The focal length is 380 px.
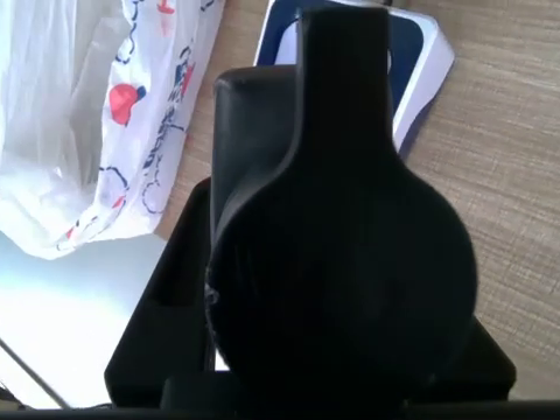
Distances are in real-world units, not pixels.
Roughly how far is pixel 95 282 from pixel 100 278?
0.05 meters

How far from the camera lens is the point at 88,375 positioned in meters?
1.52

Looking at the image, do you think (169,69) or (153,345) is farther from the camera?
(169,69)

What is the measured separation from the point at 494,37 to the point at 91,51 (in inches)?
13.37

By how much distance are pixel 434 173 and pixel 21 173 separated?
1.215ft

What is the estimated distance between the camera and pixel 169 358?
2.73 inches

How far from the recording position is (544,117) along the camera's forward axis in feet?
0.69

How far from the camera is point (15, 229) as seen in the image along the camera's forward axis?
315 millimetres

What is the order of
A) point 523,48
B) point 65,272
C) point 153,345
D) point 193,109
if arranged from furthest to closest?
point 65,272 → point 193,109 → point 523,48 → point 153,345

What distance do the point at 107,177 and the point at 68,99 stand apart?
185 millimetres

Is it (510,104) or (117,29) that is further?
(117,29)

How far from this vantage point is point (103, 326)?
1.47m

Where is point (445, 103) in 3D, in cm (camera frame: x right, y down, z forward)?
(9.5, -6.2, 23.0)

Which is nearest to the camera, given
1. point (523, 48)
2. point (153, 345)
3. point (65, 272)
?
point (153, 345)

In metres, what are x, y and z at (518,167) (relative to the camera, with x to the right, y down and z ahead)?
(0.128, -0.023, 0.217)

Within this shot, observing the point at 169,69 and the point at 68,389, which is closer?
the point at 169,69

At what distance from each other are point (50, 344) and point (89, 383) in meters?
0.28

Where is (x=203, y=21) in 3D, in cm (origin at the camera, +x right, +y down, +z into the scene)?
(-5.4, -13.2, 26.1)

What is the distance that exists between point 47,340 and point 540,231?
6.433 feet

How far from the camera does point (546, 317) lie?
218 millimetres

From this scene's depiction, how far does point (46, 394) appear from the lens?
166.8 cm

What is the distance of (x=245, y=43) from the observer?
11.39 inches

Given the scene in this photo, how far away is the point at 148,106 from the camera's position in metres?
0.24
